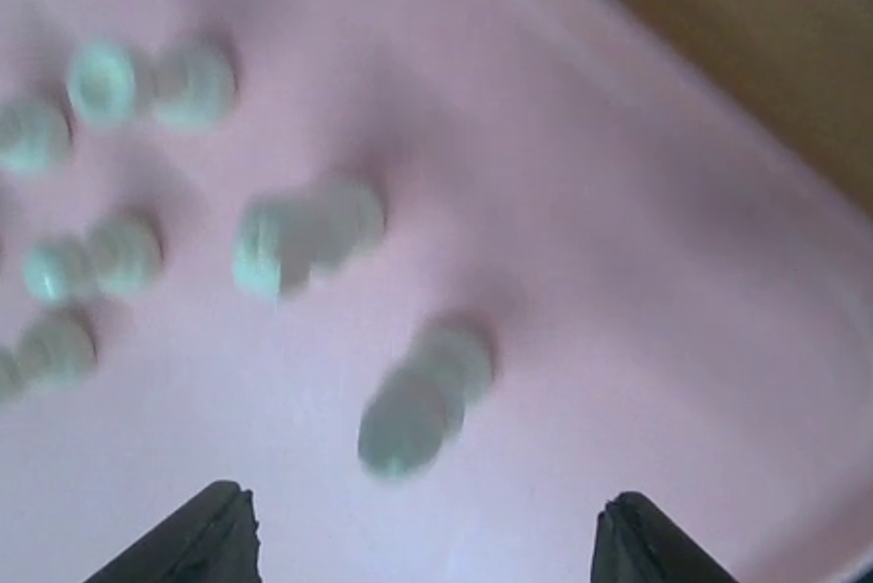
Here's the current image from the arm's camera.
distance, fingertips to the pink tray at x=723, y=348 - 0.066 meters.
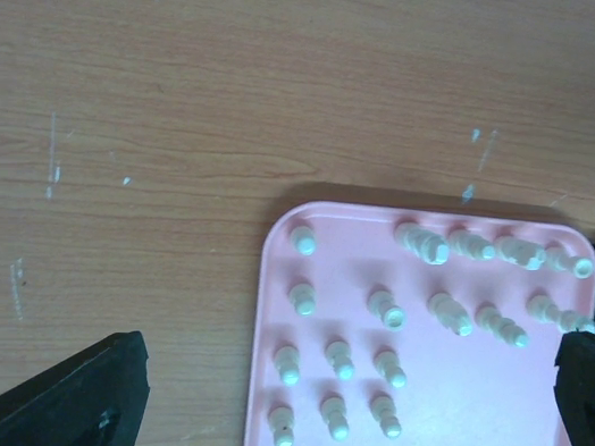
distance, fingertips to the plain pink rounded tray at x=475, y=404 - 0.241 meters.
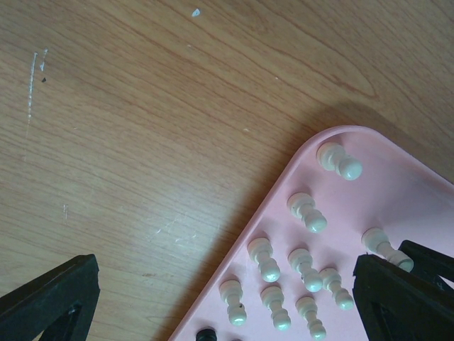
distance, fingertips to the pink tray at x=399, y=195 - 0.149 meters.
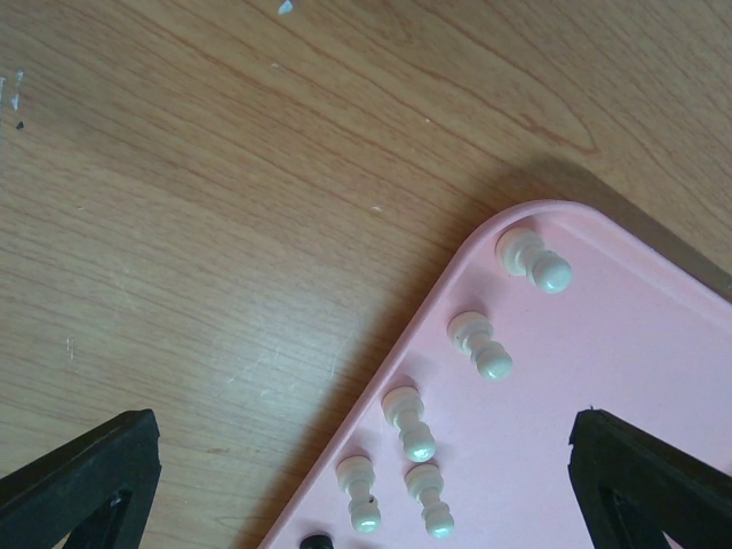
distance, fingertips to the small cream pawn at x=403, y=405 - 0.075 meters.
